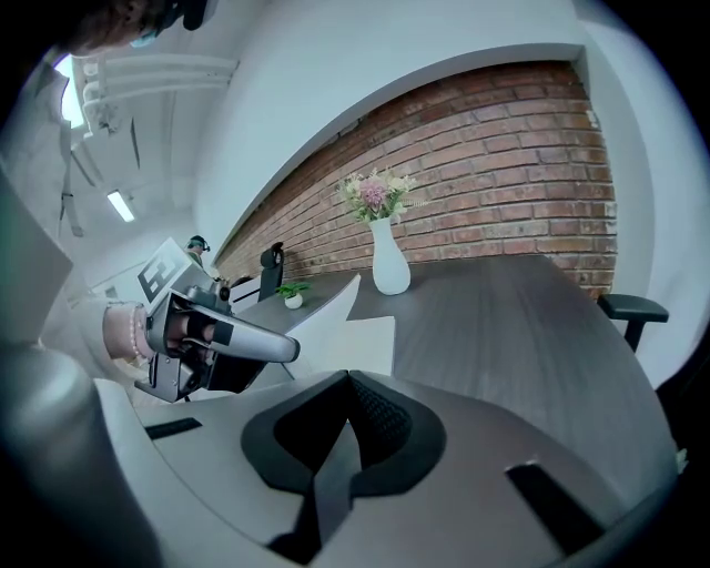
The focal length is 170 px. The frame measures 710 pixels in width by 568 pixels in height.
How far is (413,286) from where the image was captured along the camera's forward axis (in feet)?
1.540

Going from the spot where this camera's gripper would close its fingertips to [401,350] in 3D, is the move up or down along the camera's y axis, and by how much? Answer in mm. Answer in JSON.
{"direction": "down", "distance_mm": 42}

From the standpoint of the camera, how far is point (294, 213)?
1.058 m

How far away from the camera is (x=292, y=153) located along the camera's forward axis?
0.695 m

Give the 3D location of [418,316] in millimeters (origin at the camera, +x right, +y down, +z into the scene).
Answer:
(134, 54, 321)

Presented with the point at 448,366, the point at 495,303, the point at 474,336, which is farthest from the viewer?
the point at 495,303

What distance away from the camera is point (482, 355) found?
18.3 cm

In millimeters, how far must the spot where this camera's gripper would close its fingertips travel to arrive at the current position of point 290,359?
60

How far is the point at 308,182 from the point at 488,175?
0.891 m

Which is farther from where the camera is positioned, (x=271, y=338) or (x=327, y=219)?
(x=327, y=219)

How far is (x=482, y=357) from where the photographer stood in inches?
7.08

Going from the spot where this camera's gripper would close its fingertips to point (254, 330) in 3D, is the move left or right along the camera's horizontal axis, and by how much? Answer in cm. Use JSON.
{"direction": "left", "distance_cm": 7.8}

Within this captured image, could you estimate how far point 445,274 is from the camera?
1.583ft

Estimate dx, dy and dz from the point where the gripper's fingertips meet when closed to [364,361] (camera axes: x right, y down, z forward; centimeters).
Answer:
(2.6, 5.5, 13.7)

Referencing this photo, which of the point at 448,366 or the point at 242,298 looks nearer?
the point at 448,366

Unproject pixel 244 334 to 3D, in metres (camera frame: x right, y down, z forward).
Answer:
(-0.092, 0.038, 0.128)

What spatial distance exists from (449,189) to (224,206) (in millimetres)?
2125

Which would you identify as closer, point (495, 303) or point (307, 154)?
point (495, 303)

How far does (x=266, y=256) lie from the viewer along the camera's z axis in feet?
3.717

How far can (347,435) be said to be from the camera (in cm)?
14.8

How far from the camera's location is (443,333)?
0.253 metres

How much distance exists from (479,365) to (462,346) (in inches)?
1.67

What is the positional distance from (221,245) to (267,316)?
7.611 feet

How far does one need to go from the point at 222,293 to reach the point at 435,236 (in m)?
0.695

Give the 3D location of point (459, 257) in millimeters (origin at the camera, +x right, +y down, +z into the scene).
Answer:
(423, -126, 586)

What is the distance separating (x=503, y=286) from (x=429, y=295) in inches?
6.94

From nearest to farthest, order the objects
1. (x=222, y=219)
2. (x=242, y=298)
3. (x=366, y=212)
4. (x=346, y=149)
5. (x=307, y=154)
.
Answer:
1. (x=366, y=212)
2. (x=346, y=149)
3. (x=307, y=154)
4. (x=242, y=298)
5. (x=222, y=219)
